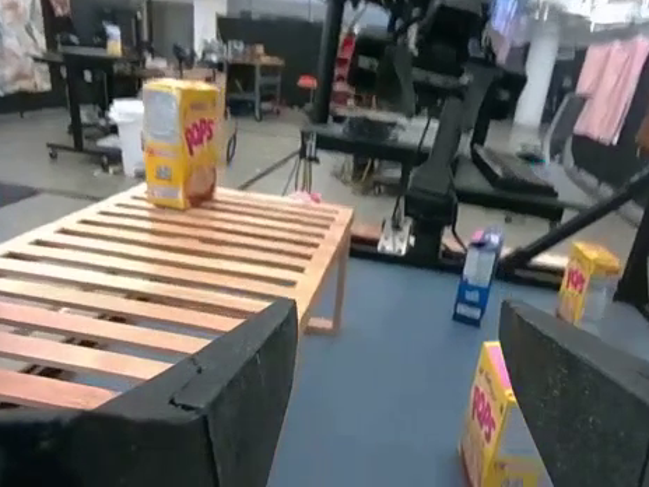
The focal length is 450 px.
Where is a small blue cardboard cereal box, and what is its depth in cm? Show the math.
Location: (484, 248)
Opposite edges: (465, 322), (489, 228)
Apparent span = √((489 - 465)² + (322 - 228)²) = 97 px
Physical span ≈ 13.7 cm
Distance from the camera = focal length × physical span / apparent span = 450 × 13.7 / 97 = 63.6 cm
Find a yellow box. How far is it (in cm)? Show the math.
Location: (182, 101)
Opposite edges: (183, 80), (183, 207)
Apparent span = 207 - 80 = 127 px
Physical span ≈ 12.4 cm
Distance from the camera = focal length × physical span / apparent span = 450 × 12.4 / 127 = 43.9 cm
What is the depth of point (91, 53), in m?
3.65
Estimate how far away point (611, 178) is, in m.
4.96
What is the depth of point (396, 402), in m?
0.48
